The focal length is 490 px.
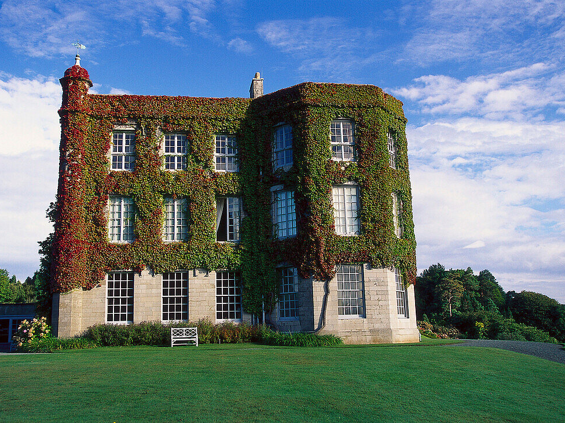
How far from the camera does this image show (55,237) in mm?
23996

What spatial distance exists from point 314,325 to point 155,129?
42.8 feet

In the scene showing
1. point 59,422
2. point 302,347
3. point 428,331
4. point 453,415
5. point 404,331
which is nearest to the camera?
point 59,422

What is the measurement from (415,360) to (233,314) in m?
12.1

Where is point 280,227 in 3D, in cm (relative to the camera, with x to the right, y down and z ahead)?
(-11, 85, 2533)

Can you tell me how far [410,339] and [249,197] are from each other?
10791mm

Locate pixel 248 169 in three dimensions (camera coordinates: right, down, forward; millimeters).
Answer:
(-1814, -2276, 26165)

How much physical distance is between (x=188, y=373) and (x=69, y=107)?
60.8ft

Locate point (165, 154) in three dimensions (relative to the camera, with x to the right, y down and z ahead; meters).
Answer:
(-6.22, -3.07, 25.99)

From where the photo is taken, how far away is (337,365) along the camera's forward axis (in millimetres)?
13293

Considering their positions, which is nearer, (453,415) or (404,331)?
(453,415)

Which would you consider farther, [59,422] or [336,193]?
[336,193]

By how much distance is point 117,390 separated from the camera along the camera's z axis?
986 centimetres

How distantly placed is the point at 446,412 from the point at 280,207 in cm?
1719

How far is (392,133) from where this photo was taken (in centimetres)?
2685

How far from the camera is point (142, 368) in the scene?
12.6 m

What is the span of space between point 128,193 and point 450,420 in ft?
66.1

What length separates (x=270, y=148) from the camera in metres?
26.2

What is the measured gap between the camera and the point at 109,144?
25475 mm

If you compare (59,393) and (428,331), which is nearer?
(59,393)

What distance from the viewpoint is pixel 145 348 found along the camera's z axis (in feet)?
69.4

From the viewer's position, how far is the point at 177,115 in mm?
26189

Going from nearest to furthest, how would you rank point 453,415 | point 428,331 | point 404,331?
1. point 453,415
2. point 404,331
3. point 428,331
